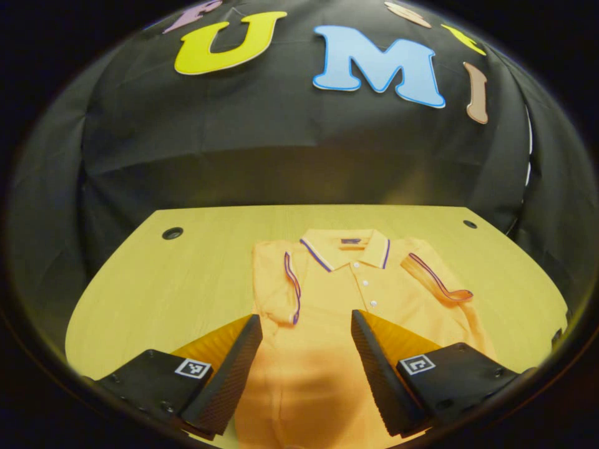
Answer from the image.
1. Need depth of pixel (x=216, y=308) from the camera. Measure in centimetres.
24.0 cm
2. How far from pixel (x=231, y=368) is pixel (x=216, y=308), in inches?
7.9 in
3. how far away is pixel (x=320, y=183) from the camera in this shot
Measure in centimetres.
53.4 cm
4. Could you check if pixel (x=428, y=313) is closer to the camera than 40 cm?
Yes
